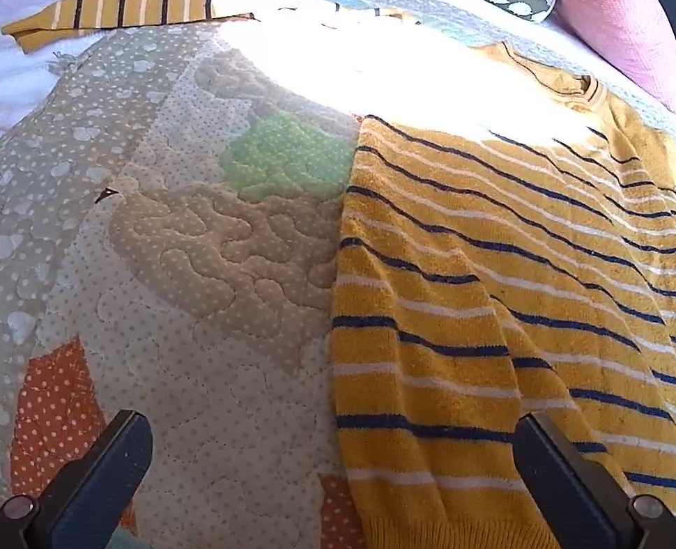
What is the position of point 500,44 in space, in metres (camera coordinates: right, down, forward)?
(0.188, -0.267, 0.419)

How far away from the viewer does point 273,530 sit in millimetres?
143

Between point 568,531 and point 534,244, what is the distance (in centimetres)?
21.0

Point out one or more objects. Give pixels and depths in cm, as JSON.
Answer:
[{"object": "quilted bed", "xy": [168, 266], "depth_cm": 18.4}, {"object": "sweater", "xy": [536, 322], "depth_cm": 20.9}]

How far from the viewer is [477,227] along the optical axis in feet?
0.807

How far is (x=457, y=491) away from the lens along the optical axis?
0.151 meters

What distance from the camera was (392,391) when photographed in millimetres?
166

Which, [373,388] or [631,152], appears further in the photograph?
[631,152]

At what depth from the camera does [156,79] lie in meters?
0.278

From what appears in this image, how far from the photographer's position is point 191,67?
292mm

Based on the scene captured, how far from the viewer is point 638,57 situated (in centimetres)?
53.6

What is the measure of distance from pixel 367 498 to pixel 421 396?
4.7 centimetres

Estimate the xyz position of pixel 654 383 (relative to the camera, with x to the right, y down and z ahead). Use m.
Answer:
(0.189, 0.063, 0.198)

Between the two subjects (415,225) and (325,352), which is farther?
(415,225)

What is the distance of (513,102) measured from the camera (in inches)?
13.22

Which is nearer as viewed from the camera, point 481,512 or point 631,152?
point 481,512

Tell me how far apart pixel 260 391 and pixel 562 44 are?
742 mm

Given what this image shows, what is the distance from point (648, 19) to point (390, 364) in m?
0.698
